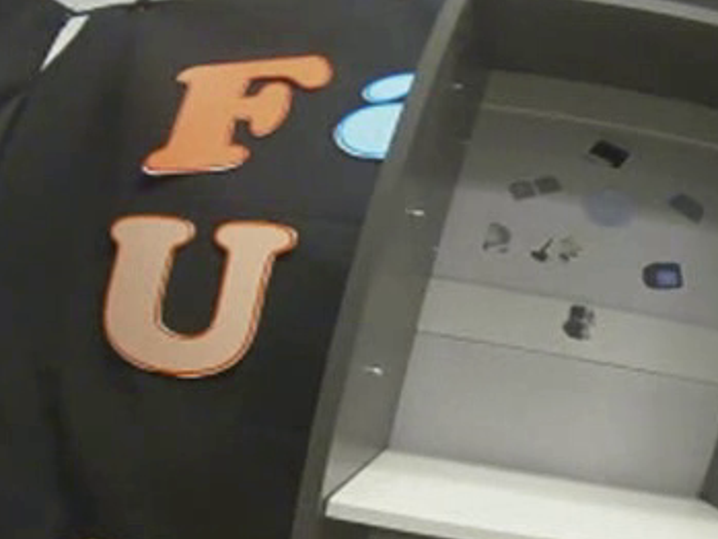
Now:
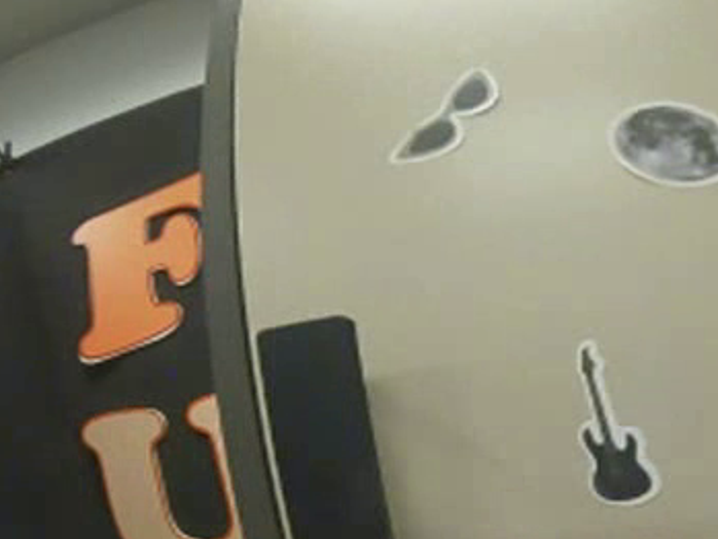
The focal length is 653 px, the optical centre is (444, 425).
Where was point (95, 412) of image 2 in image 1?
[133, 212]
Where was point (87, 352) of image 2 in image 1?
[150, 165]
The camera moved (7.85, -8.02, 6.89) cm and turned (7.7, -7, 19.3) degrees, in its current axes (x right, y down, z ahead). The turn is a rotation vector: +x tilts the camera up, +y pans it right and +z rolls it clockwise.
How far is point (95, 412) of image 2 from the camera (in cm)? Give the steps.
Match in image 1: (133, 212)
Lens distortion: too large to triangulate
Depth ≈ 93.3 cm
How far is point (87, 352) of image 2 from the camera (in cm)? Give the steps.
Match in image 1: (150, 165)
Lens distortion: too large to triangulate
Depth ≈ 91.1 cm
